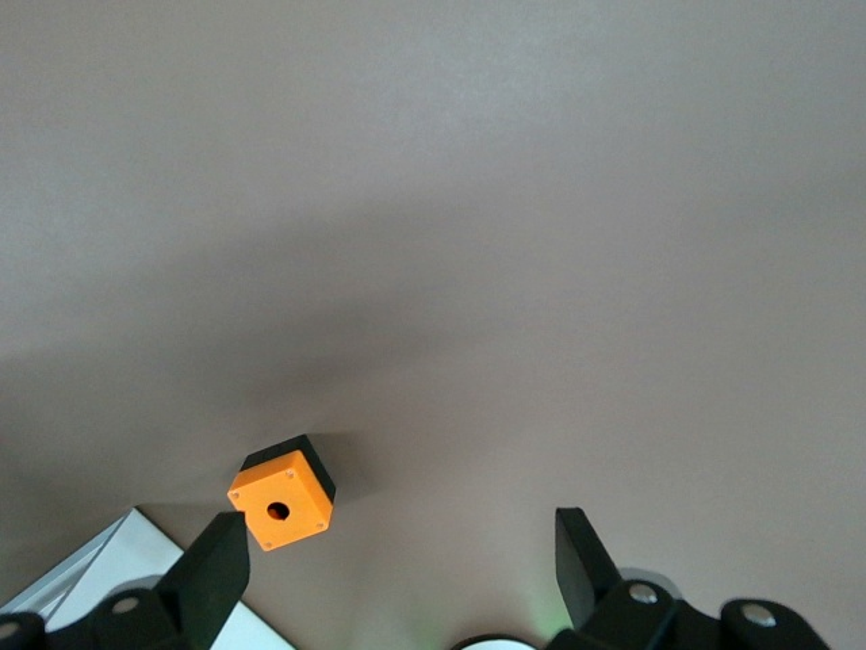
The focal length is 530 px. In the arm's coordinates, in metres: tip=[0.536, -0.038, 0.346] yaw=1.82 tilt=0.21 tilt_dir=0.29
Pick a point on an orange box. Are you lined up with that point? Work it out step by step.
Orange box: pixel (284, 490)
Going straight down, the gripper lands at: (417, 272)
Offset right in the image ≈ -0.131 m
Offset up in the image ≈ -0.198 m
Image right, in the arm's axes = (cos(yaw), sin(yaw)) = (cos(1.82), sin(1.82)) = (-0.247, 0.969)
Image up, in the arm's axes = (-sin(yaw), cos(yaw)) = (-0.969, -0.247)
Move = offset right × image right + offset up × image up = -0.131 × (-0.247, 0.969) + (-0.198) × (-0.969, -0.247) = (0.224, -0.078) m
New position = tip + move = (0.536, -0.038) + (0.224, -0.078) = (0.760, -0.116) m
Length of the move = √(0.224² + (-0.078)²) = 0.237 m
Lined up (within 0.02 m)? 0.237 ≥ 0.02, so no
